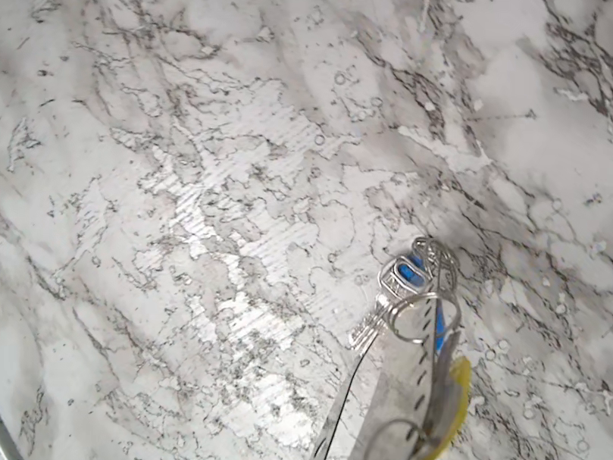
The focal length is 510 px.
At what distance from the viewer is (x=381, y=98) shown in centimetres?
25.4

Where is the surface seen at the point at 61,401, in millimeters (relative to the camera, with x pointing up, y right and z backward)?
(-95, -143, -326)

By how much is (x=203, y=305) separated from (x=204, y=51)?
0.425 feet

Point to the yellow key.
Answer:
(451, 403)

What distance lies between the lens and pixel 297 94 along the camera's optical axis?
0.876 ft

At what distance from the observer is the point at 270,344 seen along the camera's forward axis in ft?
0.929

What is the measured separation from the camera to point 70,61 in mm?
305

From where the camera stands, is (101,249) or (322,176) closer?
(322,176)

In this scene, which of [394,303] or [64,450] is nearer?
[394,303]

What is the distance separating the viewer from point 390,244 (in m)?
0.259

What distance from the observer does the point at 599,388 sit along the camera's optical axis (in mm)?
233

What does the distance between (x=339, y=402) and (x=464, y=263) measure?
0.312ft

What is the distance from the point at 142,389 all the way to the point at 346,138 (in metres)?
0.179

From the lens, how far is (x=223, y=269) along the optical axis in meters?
0.288

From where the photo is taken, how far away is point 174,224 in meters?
0.294

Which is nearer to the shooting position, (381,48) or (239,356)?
(381,48)

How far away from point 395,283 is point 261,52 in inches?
5.25

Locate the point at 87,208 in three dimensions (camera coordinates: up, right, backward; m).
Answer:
(0.012, -0.123, -0.310)
